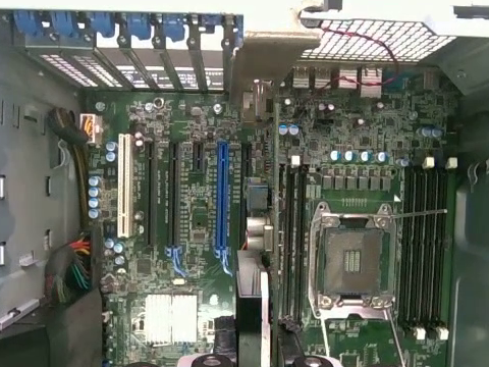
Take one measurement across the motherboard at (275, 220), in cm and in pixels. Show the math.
Physical size ≈ 31.6 cm
Edges: (89, 215), (451, 226)
Size in the image = √((451 - 89)² + (226 - 215)²) = 362 px
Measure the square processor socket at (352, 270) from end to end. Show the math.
Physical size ≈ 5.7 cm
Edges: (352, 294), (353, 230)
Size in the image = √((353 - 352)² + (294 - 230)²) = 64 px
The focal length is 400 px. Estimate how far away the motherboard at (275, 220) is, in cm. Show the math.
Distance = focal length · physical size / size in the image = 400 · 31.6 / 362 = 34.9 cm
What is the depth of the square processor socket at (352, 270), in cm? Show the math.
Distance = focal length · physical size / size in the image = 400 · 5.7 / 64 = 35.6 cm
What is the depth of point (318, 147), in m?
0.35
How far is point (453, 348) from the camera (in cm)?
35.1
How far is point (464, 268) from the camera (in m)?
0.34
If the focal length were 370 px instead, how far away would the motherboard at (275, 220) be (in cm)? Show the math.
Distance = focal length · physical size / size in the image = 370 · 31.6 / 362 = 32.3 cm
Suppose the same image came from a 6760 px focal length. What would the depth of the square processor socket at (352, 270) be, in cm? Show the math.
Distance = focal length · physical size / size in the image = 6760 · 5.7 / 64 = 602.1 cm
